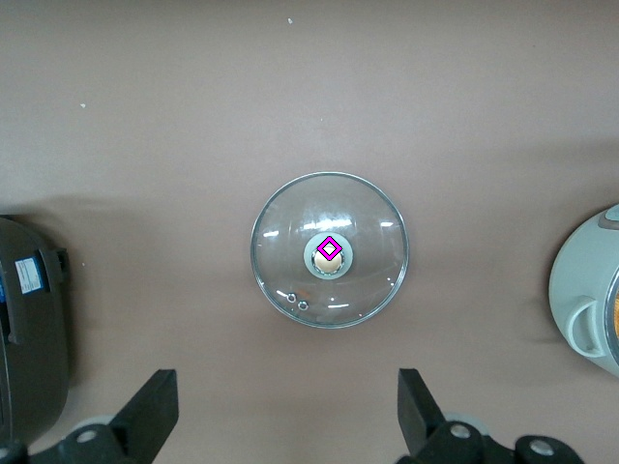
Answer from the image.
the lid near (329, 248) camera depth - 555 mm
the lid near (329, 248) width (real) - 239 mm
